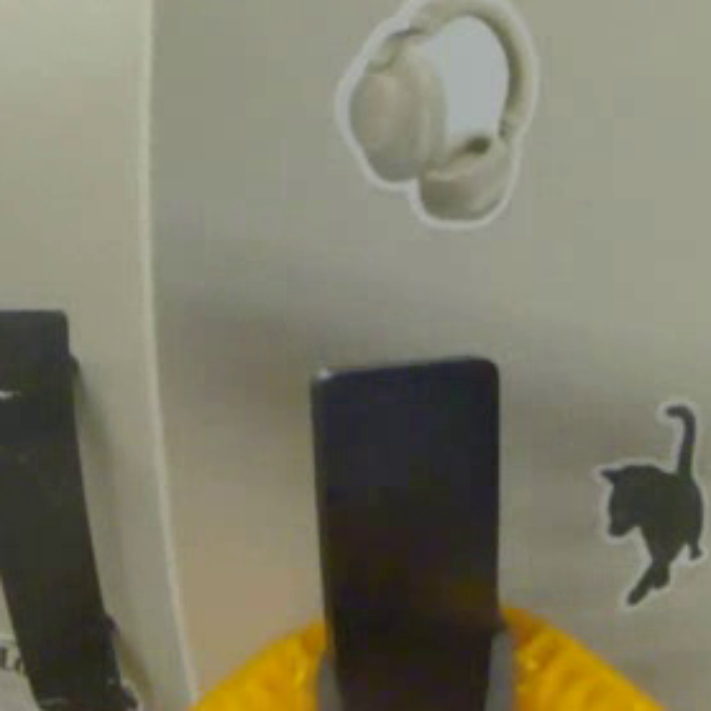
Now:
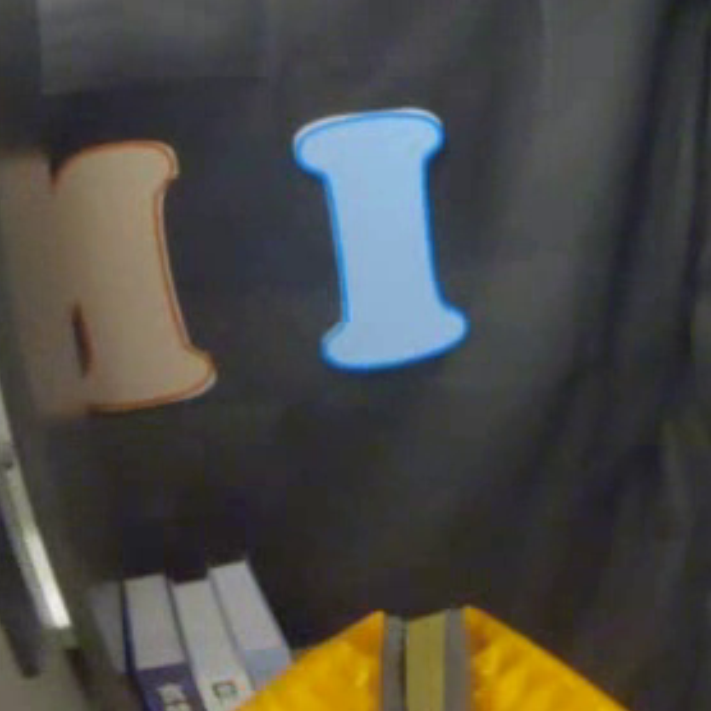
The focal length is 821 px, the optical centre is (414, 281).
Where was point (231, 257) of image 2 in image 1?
out of view
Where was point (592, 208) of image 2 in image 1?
out of view
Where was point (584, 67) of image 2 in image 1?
out of view
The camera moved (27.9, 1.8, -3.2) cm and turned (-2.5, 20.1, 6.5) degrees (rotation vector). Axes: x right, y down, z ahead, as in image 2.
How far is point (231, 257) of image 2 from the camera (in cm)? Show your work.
In image 1: out of view, so can't triangulate
Depth ≈ 85.0 cm
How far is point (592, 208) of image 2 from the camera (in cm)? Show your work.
In image 1: out of view, so can't triangulate
Depth ≈ 94.1 cm
